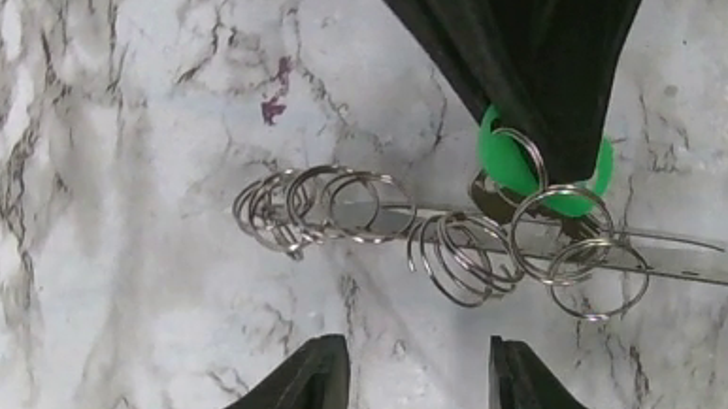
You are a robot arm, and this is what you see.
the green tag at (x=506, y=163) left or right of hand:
right
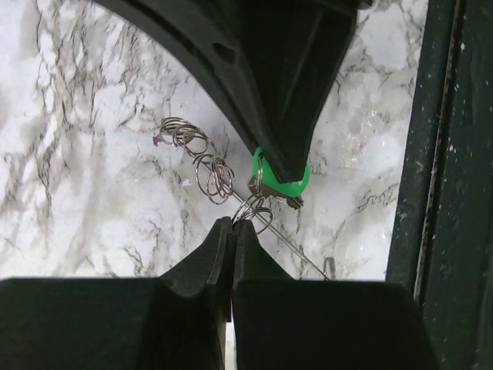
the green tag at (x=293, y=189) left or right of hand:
right
